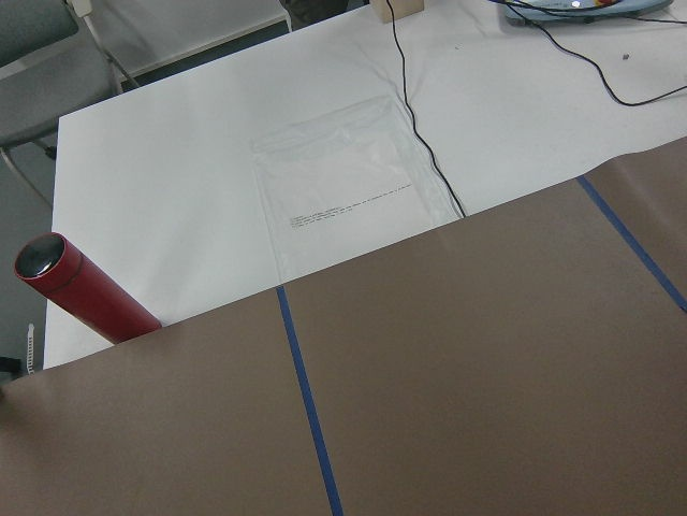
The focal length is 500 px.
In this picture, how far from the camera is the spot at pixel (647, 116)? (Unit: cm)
79.2 cm

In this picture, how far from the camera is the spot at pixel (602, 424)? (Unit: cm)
47.1 cm

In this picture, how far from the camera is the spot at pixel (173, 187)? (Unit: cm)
90.8 cm

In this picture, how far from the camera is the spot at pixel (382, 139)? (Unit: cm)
86.9 cm

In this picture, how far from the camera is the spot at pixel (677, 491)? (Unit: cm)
43.1 cm

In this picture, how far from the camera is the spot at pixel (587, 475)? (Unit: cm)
45.1 cm

